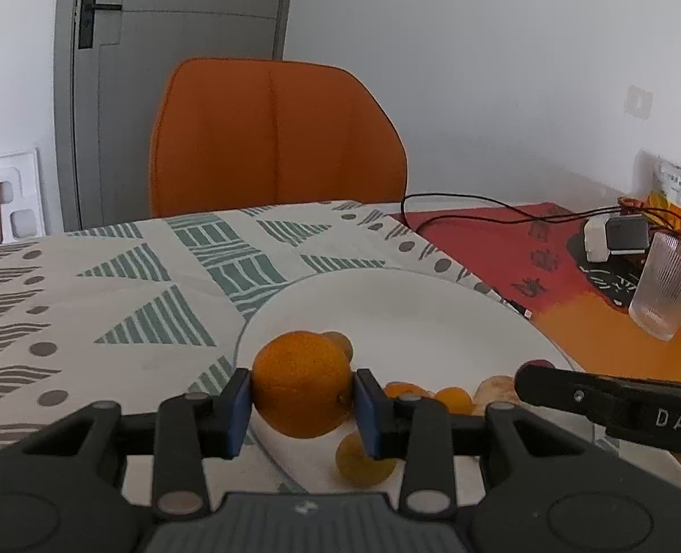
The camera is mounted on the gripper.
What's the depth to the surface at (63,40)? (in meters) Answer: I'd say 1.025 meters.
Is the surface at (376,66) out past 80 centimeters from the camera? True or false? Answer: true
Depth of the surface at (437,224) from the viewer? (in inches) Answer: Close to 20.8 inches.
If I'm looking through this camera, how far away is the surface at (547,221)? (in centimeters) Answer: The depth is 63.4 centimeters.
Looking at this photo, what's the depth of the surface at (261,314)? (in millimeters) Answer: That's 238 millimeters.
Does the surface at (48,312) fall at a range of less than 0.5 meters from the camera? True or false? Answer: true
